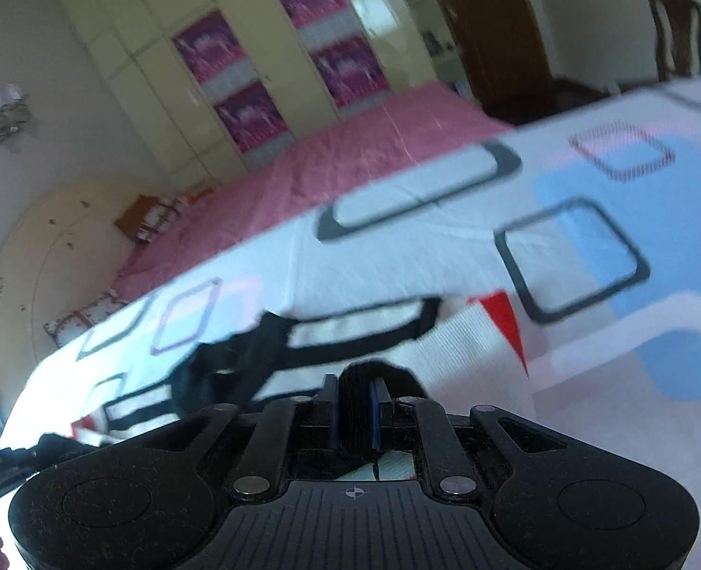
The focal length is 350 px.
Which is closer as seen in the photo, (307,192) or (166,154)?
(307,192)

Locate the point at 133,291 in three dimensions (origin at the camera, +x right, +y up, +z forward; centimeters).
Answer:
(-98.3, -2.0, 136.9)

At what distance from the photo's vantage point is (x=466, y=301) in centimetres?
25.7

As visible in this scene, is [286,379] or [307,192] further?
[307,192]

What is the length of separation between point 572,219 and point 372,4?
2.387 metres

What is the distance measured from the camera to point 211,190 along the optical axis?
2375 mm

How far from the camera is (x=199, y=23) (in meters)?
1.739

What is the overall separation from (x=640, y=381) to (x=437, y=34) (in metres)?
3.018

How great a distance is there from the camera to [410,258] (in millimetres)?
324

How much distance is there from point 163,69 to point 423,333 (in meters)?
2.698

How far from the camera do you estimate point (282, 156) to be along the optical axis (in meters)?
1.728

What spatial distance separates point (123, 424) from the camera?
12.99 inches

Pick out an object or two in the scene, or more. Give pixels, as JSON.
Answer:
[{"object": "black band", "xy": [370, 374]}]

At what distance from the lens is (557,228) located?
267 mm

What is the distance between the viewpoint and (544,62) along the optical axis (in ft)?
7.865

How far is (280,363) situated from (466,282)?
0.555 feet

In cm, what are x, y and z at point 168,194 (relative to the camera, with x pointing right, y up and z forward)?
(-138.2, 69.6, 234.6)

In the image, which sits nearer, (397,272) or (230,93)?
(397,272)
